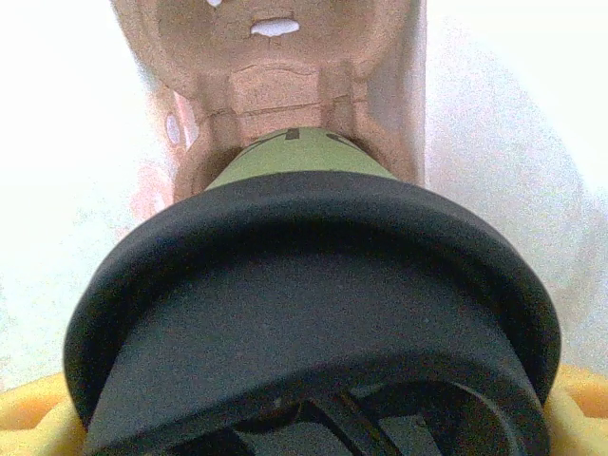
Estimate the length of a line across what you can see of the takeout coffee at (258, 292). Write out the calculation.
True size: about 8.6 cm
Edges: (85, 292), (545, 292)
Size in the image = 545 - 85 = 460 px
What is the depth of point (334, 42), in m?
0.17
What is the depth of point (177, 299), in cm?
6.7
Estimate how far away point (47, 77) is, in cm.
17.7
